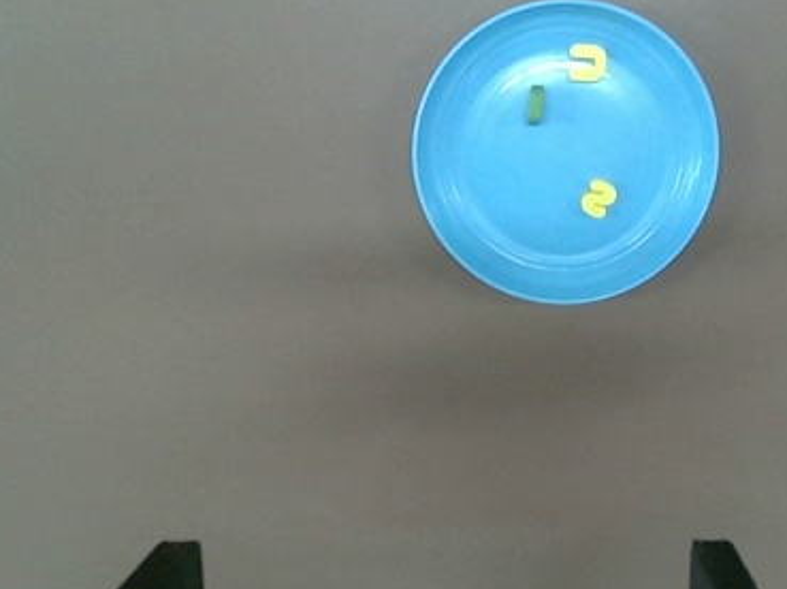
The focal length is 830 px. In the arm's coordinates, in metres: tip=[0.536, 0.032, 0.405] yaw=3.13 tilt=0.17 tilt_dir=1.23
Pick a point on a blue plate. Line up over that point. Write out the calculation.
Blue plate: at (485, 205)
Going straight down, the gripper lands at: (519, 189)
Gap right in the image ~ -0.023 m
Gap up in the image ~ -0.010 m
Image right, in the arm's axes = (cos(yaw), sin(yaw)) = (cos(3.13), sin(3.13)) = (-1.000, 0.012)
Image up, in the arm's axes = (-sin(yaw), cos(yaw)) = (-0.012, -1.000)
Move = gap right * image right + gap up * image up = -0.023 * (-1.000, 0.012) + (-0.010) * (-0.012, -1.000) = (0.023, 0.010) m
Target = tip + move = (0.536, 0.032) + (0.023, 0.010) = (0.559, 0.042) m
Distance to move = sqrt(0.023**2 + 0.010**2) = 0.025 m
Lined up before moving (within 0.02 m)? 0.025 >= 0.02, so no
